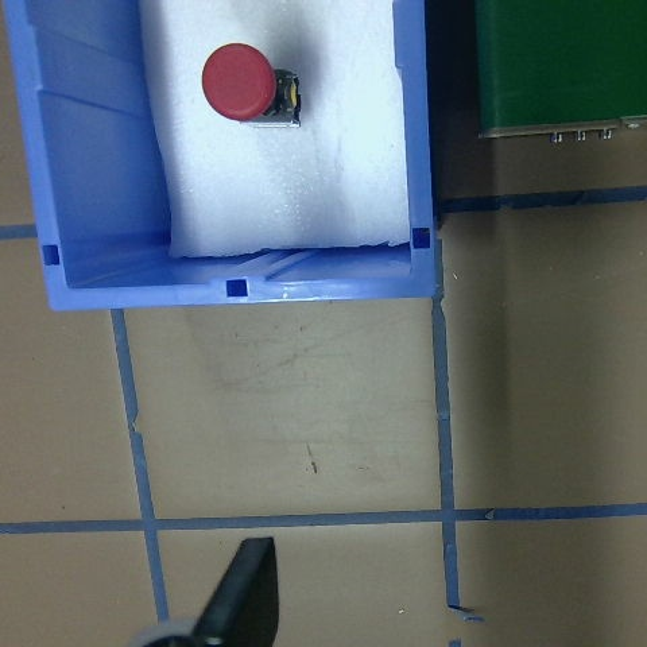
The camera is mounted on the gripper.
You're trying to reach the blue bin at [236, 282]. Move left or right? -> That's left.
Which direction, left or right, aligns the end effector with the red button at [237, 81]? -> Going by the photo, left.
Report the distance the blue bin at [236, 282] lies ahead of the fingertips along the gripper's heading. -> 164 millimeters from the fingertips.
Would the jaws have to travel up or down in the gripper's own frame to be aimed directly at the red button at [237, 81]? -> The gripper should go up.
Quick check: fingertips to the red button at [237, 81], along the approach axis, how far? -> The red button at [237, 81] is 183 millimeters ahead.
